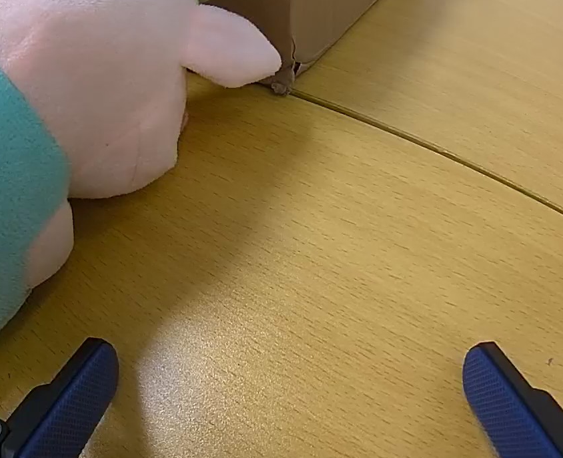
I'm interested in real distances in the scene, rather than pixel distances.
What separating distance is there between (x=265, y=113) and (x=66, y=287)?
10.9 cm

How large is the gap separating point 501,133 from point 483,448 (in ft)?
0.45

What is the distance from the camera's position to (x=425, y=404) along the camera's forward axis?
0.10 m

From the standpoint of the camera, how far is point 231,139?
0.17 metres

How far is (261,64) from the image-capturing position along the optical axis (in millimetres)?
139

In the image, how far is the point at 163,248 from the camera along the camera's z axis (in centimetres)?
13.6

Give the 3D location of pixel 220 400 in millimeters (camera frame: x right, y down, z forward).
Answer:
(-17, 48, 107)

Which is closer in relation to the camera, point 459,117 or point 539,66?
point 459,117

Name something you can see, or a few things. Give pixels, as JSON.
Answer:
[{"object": "pale pink pig plush", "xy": [19, 108]}]

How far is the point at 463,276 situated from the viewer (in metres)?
0.13

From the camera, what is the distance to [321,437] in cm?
10.1

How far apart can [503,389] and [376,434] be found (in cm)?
3.7

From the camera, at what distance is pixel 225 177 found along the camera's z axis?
0.15 meters

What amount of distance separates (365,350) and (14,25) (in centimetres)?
13.0

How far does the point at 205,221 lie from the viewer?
0.467 ft

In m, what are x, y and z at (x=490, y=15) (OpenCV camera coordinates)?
(0.155, -0.159, 0.247)

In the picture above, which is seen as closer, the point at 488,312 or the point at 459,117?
the point at 488,312

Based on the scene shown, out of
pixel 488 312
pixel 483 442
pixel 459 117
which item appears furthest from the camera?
pixel 459 117
